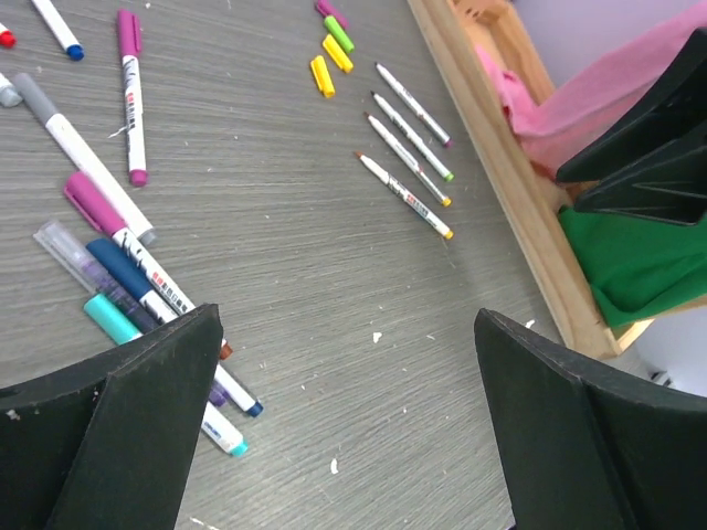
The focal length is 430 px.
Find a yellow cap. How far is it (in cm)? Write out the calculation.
Position in the image: (337, 54)
Opposite edges: (324, 37), (350, 70)
Size in pixels = √((350 − 324)² + (70 − 37)²) = 42 px
Actual size ≈ 4.3 cm
Distance = focal length × actual size / size in pixels = 430 × 4.3 / 42 = 44.0 cm
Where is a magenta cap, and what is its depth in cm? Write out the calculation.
Position in the image: (82, 193)
Opposite edges: (69, 178), (114, 233)
Size in pixels = √((114 − 69)² + (233 − 178)²) = 71 px
Actual size ≈ 4.0 cm
Distance = focal length × actual size / size in pixels = 430 × 4.0 / 71 = 24.2 cm
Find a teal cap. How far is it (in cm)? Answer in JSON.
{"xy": [106, 315], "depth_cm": 23.5}
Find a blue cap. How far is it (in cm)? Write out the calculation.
Position in the image: (108, 254)
Opposite edges: (95, 240), (145, 293)
Size in pixels = √((145 − 95)² + (293 − 240)²) = 73 px
Actual size ≈ 4.0 cm
Distance = focal length × actual size / size in pixels = 430 × 4.0 / 73 = 23.6 cm
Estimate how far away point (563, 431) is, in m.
0.087
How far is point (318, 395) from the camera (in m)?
0.306
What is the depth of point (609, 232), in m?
0.518
